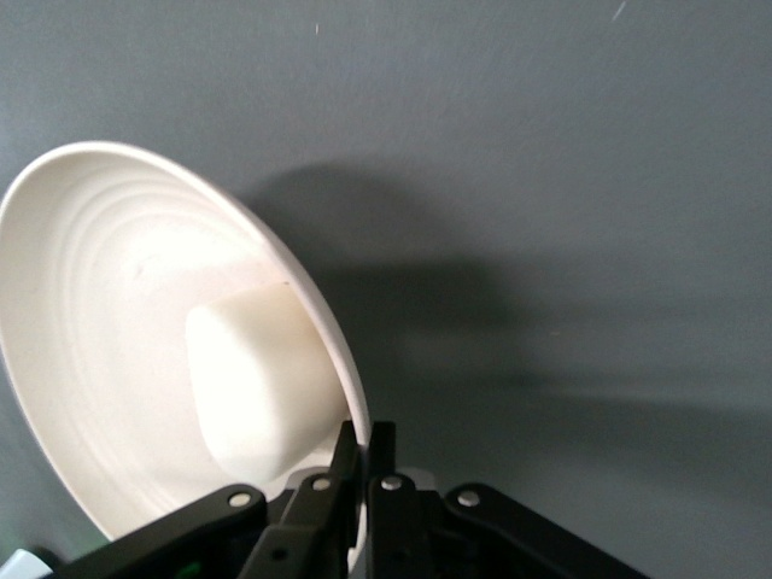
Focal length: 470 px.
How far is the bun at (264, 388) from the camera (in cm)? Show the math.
Physical span ≈ 6.3 cm
Endpoints: (232, 296), (291, 465)
Span in pixels = √((291 - 232)² + (465 - 296)²) = 179 px
Depth = focal length · physical span / span in pixels = 470 · 6.3 / 179 = 16.5 cm
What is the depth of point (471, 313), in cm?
19.4
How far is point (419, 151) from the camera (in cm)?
18.0
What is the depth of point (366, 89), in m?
0.181
